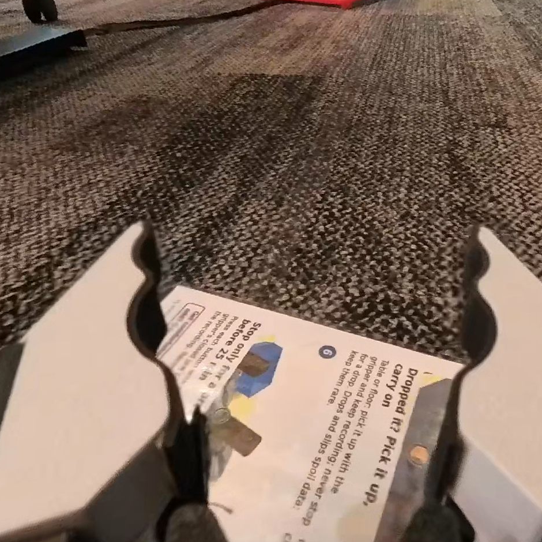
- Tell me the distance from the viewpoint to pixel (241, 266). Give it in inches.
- Maybe 11.4 in.
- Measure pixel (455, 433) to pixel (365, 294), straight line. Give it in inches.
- It's about 7.3 in.
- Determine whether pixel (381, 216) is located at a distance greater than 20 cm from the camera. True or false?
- True
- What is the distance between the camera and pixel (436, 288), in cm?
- 25.7 cm.
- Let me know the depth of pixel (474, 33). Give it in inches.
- Depth: 31.1 in.
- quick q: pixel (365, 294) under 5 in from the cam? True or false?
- False
